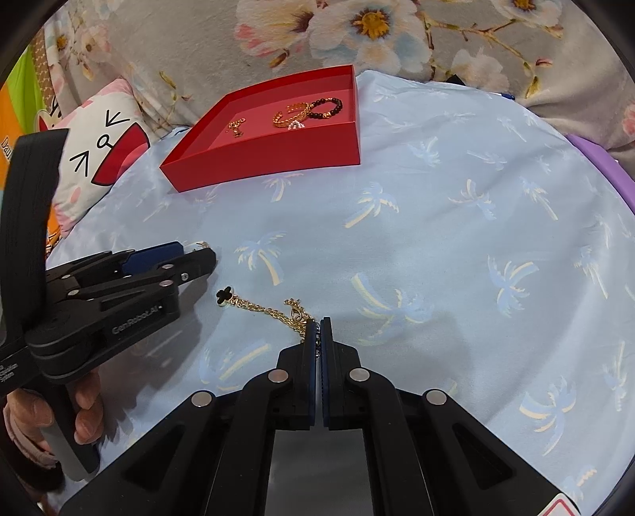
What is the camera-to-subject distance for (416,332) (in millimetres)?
117

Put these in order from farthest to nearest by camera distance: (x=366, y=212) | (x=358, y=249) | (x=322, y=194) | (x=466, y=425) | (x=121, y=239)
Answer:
(x=121, y=239)
(x=322, y=194)
(x=366, y=212)
(x=358, y=249)
(x=466, y=425)

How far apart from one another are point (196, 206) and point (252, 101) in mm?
279

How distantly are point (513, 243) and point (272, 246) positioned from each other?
179mm

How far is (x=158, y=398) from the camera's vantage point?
0.114 meters

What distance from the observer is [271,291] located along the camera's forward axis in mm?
152

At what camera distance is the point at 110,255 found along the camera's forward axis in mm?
137

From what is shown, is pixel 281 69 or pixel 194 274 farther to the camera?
pixel 281 69

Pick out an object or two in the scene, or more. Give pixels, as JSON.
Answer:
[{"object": "gold chain necklace", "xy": [270, 308]}]

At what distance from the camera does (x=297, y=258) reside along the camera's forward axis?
0.165m

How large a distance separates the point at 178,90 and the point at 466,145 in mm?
625

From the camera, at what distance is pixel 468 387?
92 millimetres

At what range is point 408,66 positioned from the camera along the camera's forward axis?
1.083 feet

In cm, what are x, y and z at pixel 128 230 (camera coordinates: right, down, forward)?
(-25.8, -5.0, 25.7)

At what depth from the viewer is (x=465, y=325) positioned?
11.2cm

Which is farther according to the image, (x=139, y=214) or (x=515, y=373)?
(x=139, y=214)

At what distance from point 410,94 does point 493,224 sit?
277mm

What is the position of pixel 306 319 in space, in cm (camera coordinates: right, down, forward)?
(-0.7, 2.9, 13.5)
